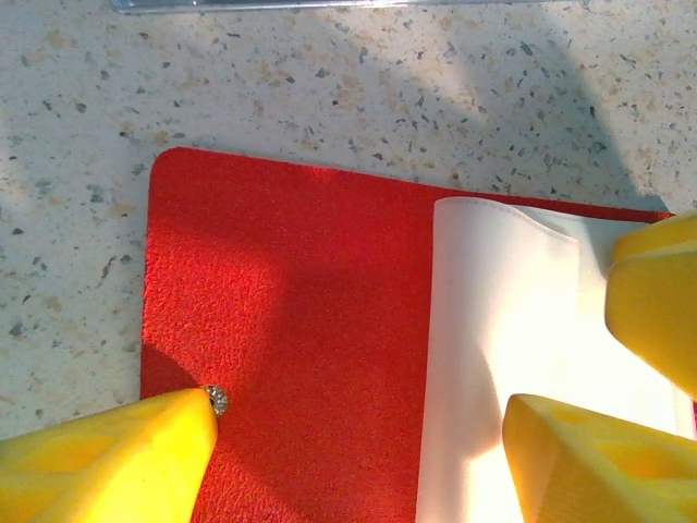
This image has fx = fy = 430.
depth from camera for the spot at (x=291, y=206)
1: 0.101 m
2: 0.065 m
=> 1
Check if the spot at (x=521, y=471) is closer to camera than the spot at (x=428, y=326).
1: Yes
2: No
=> 1
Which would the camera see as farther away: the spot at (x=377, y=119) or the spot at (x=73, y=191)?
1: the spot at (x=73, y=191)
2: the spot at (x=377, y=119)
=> 2
